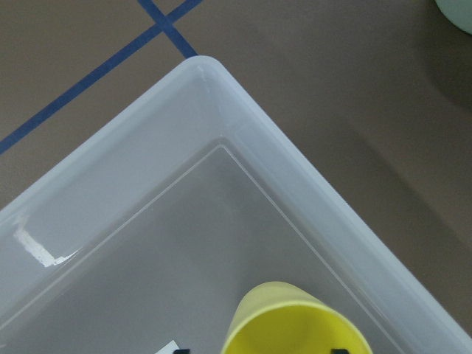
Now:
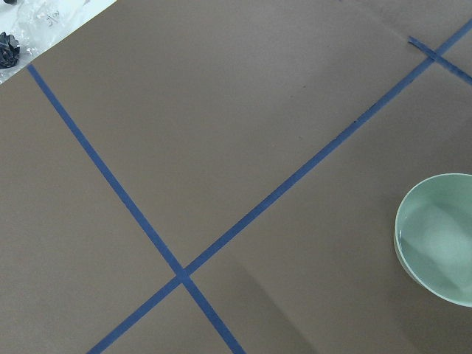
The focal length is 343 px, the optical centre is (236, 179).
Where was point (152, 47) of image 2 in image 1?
out of view
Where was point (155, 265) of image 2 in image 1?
[128, 11]
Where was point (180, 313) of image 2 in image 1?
[160, 63]
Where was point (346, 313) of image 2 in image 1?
[366, 62]
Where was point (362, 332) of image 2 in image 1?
[383, 82]
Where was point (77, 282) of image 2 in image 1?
[29, 32]
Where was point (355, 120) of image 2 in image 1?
out of view
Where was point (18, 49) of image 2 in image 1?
out of view
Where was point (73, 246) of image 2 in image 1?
out of view
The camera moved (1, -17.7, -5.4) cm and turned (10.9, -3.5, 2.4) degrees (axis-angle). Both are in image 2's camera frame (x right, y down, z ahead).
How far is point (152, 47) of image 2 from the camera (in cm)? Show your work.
In image 1: out of view, so can't triangulate
Estimated depth ≈ 48.7 cm
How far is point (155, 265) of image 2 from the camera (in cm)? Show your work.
In image 1: (128, 11)
Lens distortion: small
Corrected for the turn = (128, 11) rotated by (-10.9, 3.5, -2.4) degrees = (152, 92)
Parallax in y = 92 − 265 = -173 px
Pixels from centre = 92 − 179 = -87 px
Depth = (focal length × move down − pixels from centre × move ahead) ÷ parallax = (343 × (-17.7) − (-87) × (-5.4)) ÷ (-173) = (-6071.1 − 469.8) ÷ (-173) = -6540.9 ÷ (-173) = 37.8 cm
